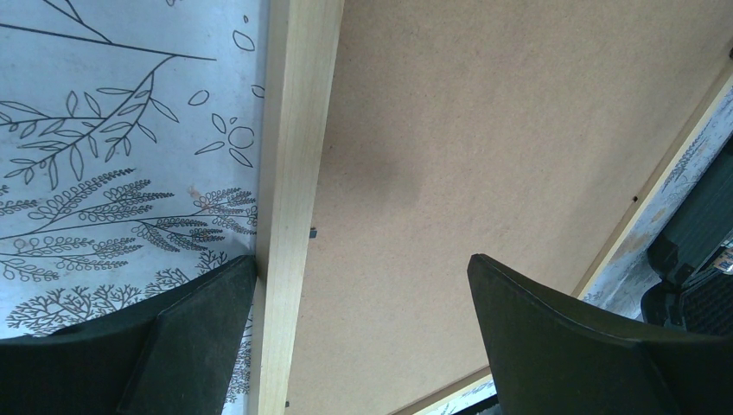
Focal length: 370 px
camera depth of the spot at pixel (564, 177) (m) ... 0.233
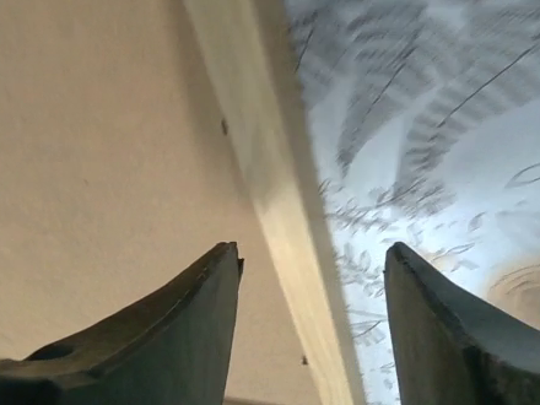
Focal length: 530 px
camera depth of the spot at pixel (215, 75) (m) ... 0.130
